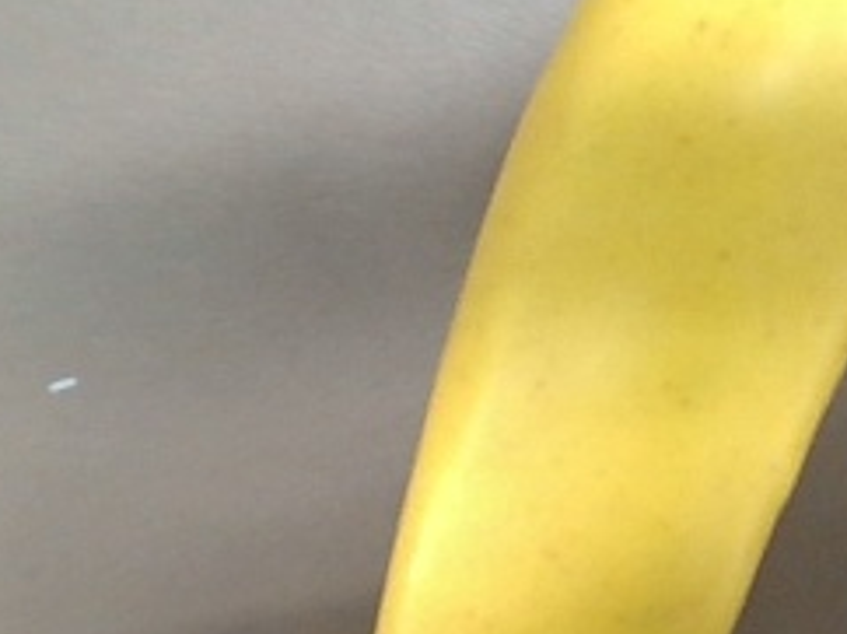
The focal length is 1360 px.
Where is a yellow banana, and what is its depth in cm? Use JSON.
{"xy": [719, 159], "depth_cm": 10.3}
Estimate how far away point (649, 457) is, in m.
0.110
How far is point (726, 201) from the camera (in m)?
0.104
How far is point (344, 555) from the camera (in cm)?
21.3
